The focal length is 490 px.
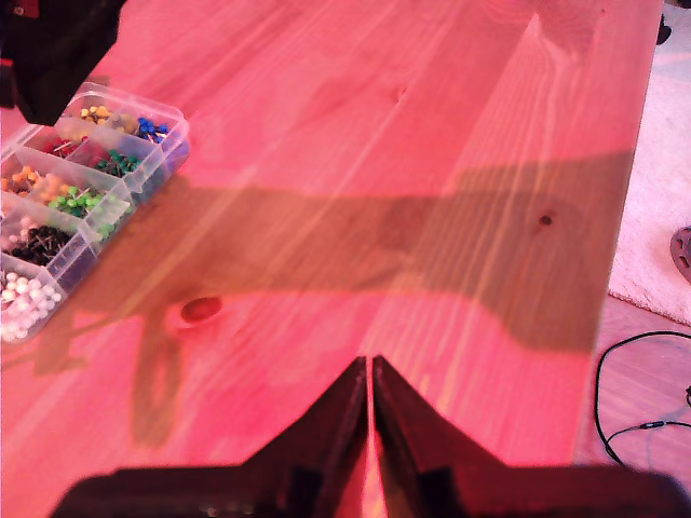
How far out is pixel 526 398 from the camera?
186 mm

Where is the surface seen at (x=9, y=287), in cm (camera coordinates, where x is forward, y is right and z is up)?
(18.6, -13.0, -0.9)

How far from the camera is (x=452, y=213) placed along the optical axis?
23.9 centimetres

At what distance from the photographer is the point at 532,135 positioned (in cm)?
27.6

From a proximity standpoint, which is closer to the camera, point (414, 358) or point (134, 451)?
point (134, 451)

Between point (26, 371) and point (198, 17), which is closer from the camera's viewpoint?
point (26, 371)

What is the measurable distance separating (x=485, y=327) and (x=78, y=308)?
0.540 feet

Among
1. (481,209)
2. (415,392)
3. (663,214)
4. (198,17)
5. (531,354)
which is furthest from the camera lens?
(663,214)

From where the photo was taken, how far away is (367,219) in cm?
23.2

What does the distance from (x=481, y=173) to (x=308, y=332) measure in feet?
0.421

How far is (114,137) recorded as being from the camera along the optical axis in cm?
23.1

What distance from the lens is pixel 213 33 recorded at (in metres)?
0.310

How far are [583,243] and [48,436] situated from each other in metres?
0.234

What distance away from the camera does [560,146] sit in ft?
0.895

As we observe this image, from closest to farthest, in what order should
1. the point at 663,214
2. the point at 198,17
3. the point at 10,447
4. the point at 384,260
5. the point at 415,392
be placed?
the point at 415,392 < the point at 10,447 < the point at 384,260 < the point at 198,17 < the point at 663,214

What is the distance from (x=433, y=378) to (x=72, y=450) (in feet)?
0.422

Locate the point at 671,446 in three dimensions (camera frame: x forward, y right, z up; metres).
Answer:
(0.912, 0.593, -0.339)

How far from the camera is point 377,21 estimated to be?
334 mm

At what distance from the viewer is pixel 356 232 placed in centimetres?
22.7

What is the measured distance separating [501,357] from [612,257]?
8.1 cm

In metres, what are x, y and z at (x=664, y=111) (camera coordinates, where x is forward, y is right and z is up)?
(1.491, 0.948, 0.466)

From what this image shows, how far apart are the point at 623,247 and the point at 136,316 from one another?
121.5 centimetres
